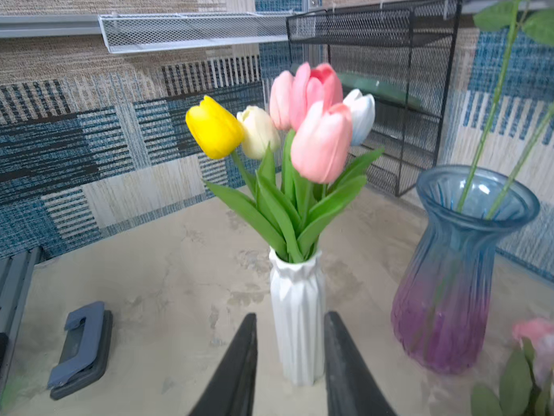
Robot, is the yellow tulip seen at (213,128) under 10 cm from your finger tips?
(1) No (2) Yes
1
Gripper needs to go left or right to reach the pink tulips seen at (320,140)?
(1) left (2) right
2
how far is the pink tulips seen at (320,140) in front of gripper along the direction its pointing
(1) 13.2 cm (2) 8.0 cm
2
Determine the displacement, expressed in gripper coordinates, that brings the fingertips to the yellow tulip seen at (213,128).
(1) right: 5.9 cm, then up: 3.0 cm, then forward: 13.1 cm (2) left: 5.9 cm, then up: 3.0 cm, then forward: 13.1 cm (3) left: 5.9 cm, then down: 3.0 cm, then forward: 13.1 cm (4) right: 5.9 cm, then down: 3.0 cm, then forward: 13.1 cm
2
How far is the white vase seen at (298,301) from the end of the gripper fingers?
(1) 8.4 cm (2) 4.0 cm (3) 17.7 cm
3
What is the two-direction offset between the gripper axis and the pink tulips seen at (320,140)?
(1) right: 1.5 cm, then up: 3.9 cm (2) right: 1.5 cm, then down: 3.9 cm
1
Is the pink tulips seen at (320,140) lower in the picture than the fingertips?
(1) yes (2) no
2
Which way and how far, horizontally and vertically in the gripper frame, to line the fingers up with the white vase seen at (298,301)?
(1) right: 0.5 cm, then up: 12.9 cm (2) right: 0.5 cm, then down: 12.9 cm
2
